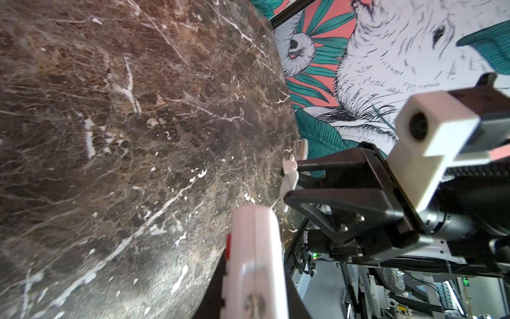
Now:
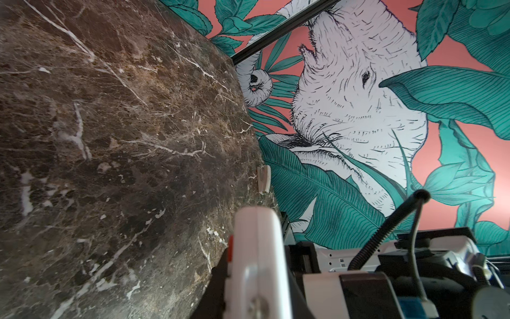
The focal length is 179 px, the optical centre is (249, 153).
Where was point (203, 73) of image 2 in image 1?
[242, 36]
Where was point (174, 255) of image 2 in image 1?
[215, 214]
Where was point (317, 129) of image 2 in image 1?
[365, 100]
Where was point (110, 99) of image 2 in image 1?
[155, 55]
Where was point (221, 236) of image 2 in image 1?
[257, 204]
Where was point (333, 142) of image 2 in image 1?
[384, 116]
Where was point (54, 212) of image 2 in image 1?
[113, 158]
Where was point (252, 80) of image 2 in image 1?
[291, 46]
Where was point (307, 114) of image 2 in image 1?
[354, 84]
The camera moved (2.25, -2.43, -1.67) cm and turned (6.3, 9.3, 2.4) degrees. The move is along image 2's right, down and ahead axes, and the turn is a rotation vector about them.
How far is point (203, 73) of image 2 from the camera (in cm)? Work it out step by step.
Match in image 1: (242, 36)
Lens distortion: small, but non-square pixels can throw off triangulation
Depth: about 54.2 cm
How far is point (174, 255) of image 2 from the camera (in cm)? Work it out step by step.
Match in image 1: (215, 214)
Lens distortion: small, but non-square pixels can throw off triangulation
Depth: about 28.9 cm
